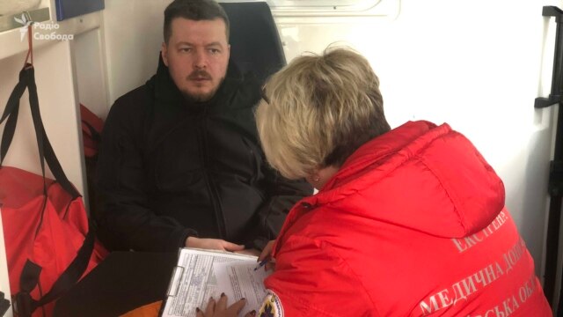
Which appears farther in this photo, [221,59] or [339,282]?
[221,59]

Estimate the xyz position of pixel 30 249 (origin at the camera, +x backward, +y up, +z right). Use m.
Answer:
(-1.31, -0.21, -0.58)

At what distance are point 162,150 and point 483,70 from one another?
1106 millimetres

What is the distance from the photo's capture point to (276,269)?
102 centimetres

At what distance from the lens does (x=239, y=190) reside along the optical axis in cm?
177

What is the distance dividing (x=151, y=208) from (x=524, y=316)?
1.13 metres

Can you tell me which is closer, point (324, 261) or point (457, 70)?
point (324, 261)

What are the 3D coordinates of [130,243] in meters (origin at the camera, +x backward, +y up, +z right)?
(-1.70, -0.25, -0.45)

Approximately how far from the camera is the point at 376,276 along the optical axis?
2.89 feet

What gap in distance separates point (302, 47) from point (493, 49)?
645mm

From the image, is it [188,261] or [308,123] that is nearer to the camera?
[308,123]

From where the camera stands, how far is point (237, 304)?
3.72 feet

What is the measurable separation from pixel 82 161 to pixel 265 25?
2.38 feet

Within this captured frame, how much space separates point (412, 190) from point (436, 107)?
1.13m

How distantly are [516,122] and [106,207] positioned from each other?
139 centimetres

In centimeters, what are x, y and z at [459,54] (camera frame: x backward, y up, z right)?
(-192, 35, 61)

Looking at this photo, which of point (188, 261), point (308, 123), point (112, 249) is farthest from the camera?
point (112, 249)

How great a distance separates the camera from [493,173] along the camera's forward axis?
3.53 ft

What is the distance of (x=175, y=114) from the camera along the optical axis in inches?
69.4

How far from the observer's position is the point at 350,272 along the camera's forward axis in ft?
2.87

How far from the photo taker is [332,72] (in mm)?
1090

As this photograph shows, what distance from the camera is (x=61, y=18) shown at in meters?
1.46

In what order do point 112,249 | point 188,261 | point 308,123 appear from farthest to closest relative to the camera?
1. point 112,249
2. point 188,261
3. point 308,123
